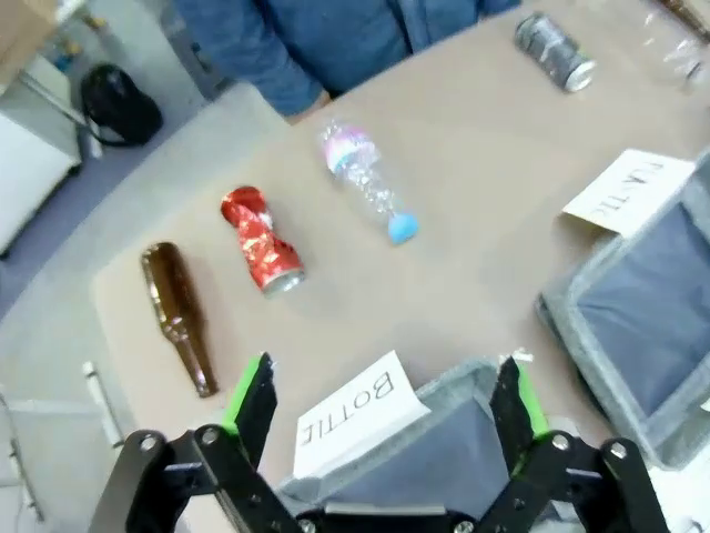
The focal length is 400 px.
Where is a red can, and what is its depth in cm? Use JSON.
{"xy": [272, 258], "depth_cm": 41.9}
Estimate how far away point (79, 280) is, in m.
1.71
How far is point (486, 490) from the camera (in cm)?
35.7
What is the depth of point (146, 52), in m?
1.98
